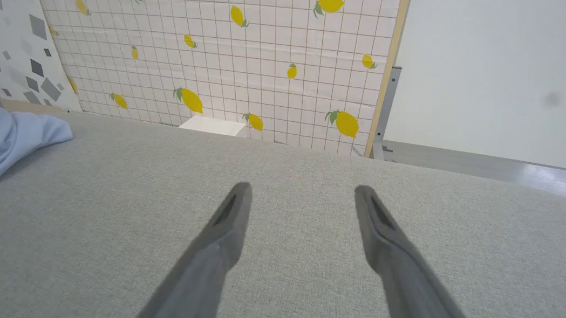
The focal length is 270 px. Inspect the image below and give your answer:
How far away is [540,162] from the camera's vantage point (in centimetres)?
96.7

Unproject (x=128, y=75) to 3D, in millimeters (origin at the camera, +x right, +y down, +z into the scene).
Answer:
(-603, -327, 1064)

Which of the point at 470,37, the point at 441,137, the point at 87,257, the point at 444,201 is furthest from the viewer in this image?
the point at 441,137

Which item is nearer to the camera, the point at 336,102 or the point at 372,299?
the point at 372,299

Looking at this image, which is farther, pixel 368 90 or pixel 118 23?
pixel 118 23

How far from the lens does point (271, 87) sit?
926mm

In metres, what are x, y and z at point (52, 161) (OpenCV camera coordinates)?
(-0.327, 0.004, 0.381)

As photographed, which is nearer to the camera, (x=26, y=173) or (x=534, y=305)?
(x=534, y=305)

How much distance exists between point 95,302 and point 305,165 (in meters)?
0.287

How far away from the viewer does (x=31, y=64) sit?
3.837ft

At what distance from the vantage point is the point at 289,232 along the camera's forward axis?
281mm

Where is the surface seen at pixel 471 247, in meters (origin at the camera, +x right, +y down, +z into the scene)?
(0.206, 0.096, 0.275)

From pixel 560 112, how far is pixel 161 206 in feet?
4.148

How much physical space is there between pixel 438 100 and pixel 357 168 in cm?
75.9

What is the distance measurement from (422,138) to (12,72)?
185.9 cm

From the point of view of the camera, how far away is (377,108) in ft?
2.822

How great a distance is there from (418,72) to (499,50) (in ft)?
0.820

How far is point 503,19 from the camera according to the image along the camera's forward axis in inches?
30.96

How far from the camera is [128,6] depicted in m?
0.915

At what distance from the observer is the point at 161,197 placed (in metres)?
0.320

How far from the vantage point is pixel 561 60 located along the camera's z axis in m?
0.790

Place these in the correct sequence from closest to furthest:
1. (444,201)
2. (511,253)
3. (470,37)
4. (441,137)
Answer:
(511,253), (444,201), (470,37), (441,137)

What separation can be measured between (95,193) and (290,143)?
0.726m
